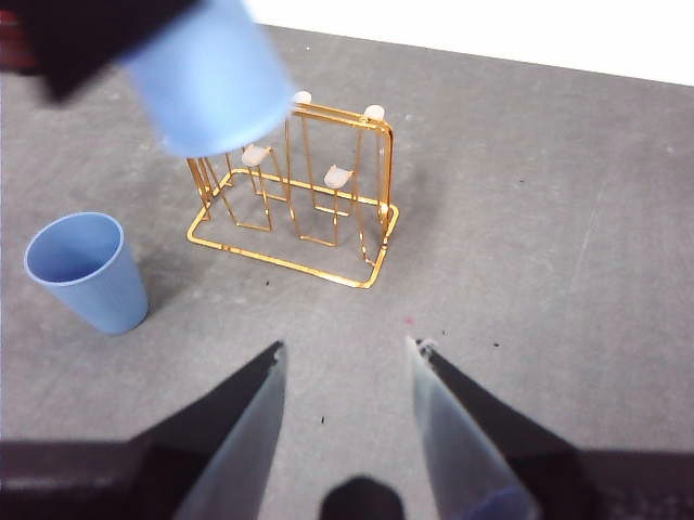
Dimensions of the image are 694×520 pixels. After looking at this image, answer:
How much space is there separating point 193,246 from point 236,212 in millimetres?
67

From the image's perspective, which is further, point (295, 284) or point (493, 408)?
point (295, 284)

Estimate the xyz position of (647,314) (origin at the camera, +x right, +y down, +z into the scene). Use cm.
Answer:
(29.8, 5.7, 50.1)

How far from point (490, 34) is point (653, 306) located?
19.46 inches

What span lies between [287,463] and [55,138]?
1.818 feet

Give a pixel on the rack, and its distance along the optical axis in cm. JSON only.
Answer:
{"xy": [368, 284], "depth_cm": 52.7}

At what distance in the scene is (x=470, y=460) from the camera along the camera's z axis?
3.48 inches

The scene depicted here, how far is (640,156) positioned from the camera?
2.116 ft

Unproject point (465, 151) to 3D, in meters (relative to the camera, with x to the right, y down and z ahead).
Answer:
(0.148, -0.145, 0.657)

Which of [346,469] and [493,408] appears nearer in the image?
[493,408]

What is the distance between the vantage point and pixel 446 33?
2.605 ft

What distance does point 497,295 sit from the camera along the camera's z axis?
1.697 feet

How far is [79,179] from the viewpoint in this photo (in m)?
0.627

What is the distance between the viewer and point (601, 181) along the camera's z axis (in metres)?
0.617

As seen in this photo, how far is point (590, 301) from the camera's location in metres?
0.511

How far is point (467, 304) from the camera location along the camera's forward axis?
1.677 feet

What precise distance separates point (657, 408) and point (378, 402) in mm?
251

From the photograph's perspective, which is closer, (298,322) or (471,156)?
(298,322)
